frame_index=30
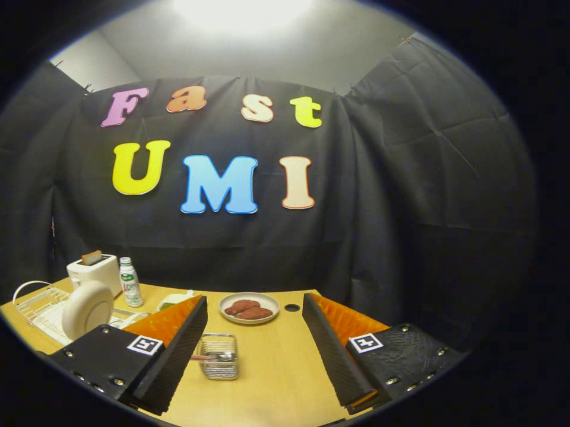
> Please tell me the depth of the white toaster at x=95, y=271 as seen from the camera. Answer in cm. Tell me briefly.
Estimated at 33.9 centimeters.
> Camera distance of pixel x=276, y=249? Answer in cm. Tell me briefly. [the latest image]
It's 89.4 centimeters away.
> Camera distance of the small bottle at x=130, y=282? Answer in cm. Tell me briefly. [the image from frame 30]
It's roughly 42.1 centimeters from the lens.
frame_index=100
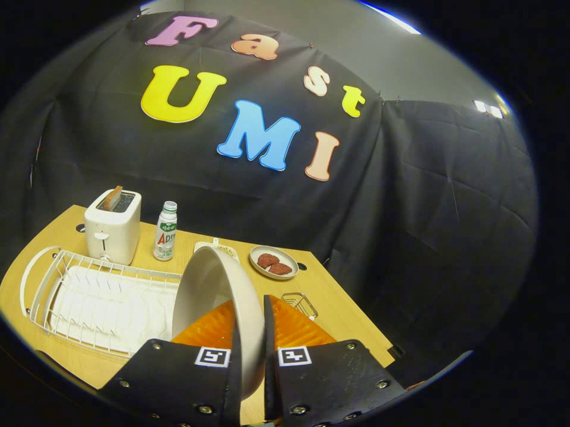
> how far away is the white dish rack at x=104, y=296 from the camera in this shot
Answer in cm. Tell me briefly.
I'd estimate 22.8 centimeters.
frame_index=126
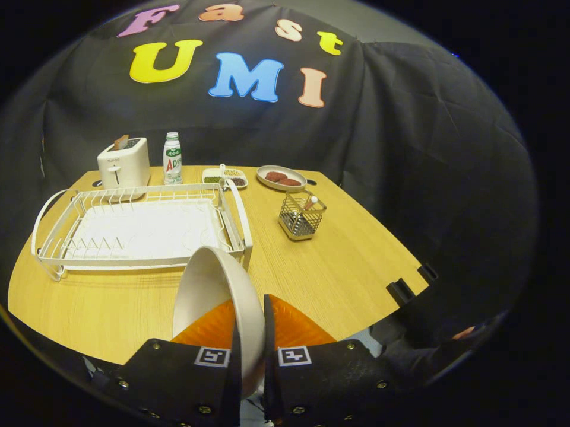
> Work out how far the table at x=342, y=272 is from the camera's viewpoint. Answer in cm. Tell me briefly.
34.4 centimeters from the camera.
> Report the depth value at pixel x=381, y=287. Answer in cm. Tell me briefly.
32.0 centimeters or so.
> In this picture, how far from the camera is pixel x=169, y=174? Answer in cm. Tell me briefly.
About 48.6 centimeters from the camera.
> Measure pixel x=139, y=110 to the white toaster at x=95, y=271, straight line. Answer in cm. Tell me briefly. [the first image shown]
Roughly 100.2 centimeters.
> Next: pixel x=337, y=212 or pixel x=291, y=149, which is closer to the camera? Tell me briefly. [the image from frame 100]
Pixel x=291, y=149 is the nearer one.
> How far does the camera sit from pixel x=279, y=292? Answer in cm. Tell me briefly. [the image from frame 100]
About 53.4 centimeters.
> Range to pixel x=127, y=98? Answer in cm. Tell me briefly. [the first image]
Close to 67.7 centimeters.
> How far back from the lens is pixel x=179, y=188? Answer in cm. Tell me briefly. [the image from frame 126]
Its depth is about 41.3 centimeters.
